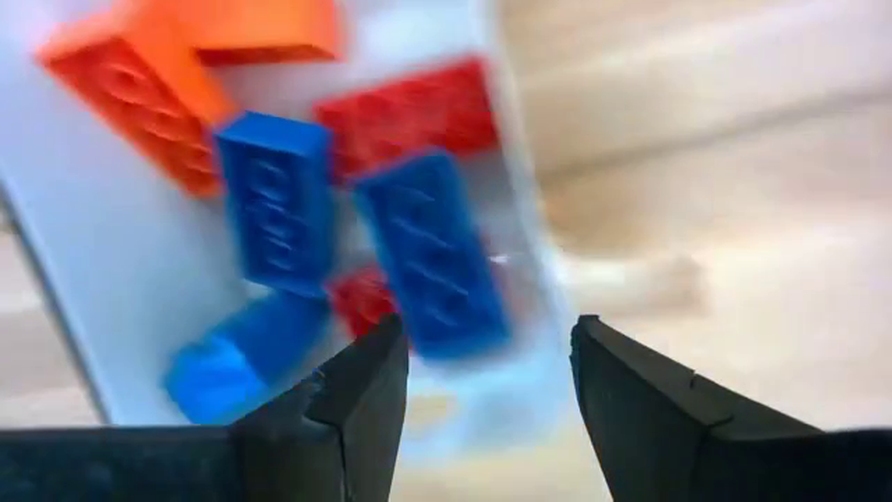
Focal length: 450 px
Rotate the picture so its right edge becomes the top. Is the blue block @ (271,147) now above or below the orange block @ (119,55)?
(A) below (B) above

(B)

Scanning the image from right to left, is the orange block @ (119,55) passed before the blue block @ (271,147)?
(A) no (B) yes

(A)

